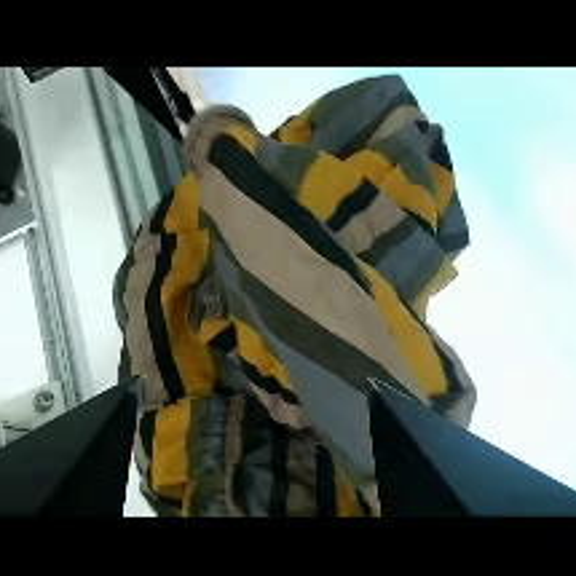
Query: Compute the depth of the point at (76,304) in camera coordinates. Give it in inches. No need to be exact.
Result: In camera coordinates, the point at (76,304) has a depth of 23 inches.
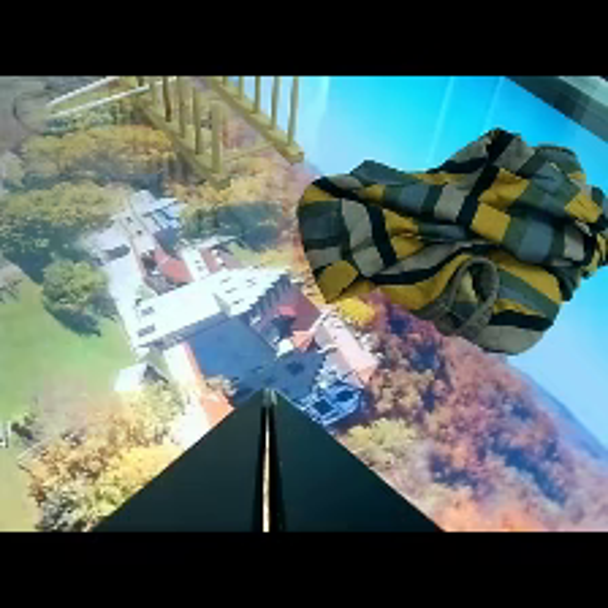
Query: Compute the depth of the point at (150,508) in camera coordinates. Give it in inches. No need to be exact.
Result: In camera coordinates, the point at (150,508) has a depth of 6 inches.
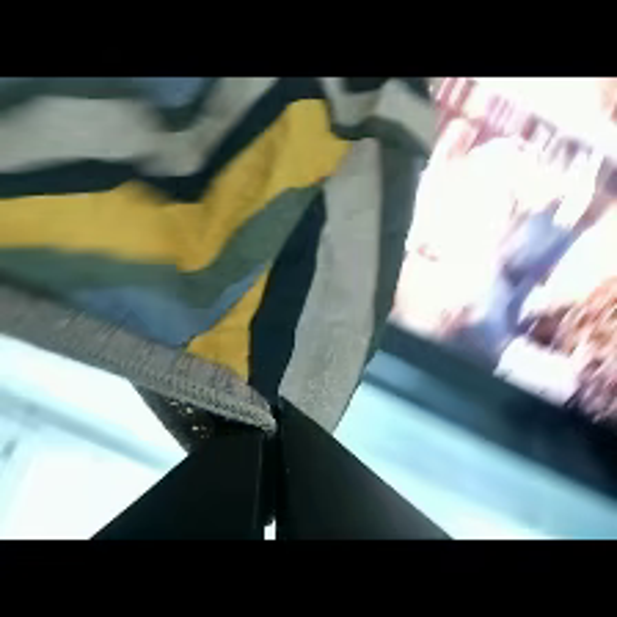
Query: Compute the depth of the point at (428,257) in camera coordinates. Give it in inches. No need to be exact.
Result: In camera coordinates, the point at (428,257) has a depth of 16 inches.
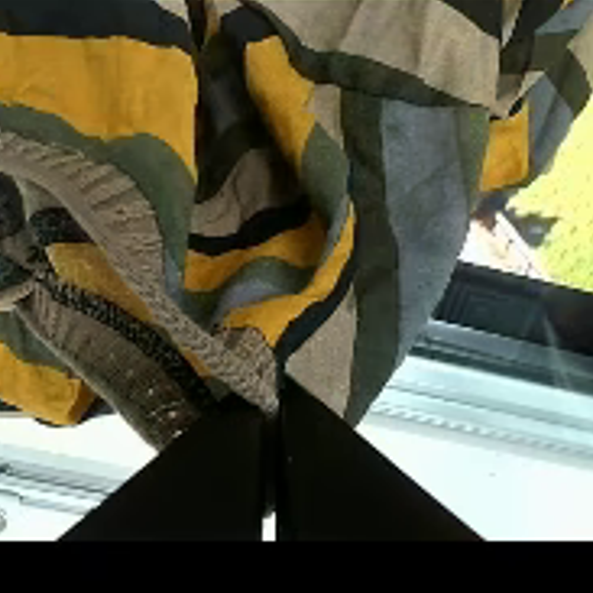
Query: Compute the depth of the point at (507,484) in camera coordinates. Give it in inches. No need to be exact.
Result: In camera coordinates, the point at (507,484) has a depth of 18 inches.
